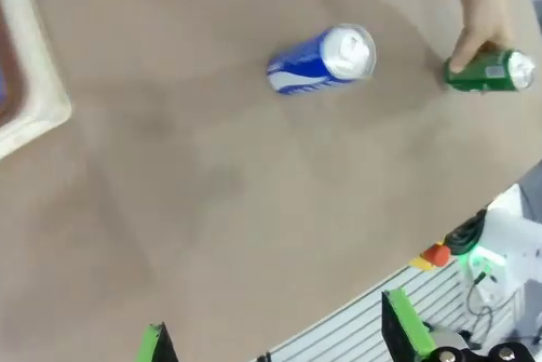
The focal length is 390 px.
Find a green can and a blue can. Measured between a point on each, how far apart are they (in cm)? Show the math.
Green can: pixel (489, 70), depth ≈ 41.9 cm
Blue can: pixel (323, 61), depth ≈ 31.6 cm
Gap in the image plane ≈ 24.2 cm
Depth gap = 41.9 − 31.6 = 10.3 cm
Total distance = √(gap in the image plane² + depth gap²) = √(24.2² + 10.3²) = 26.3 cm
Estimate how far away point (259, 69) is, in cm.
41.9
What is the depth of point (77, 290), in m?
0.375
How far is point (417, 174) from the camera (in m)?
0.526
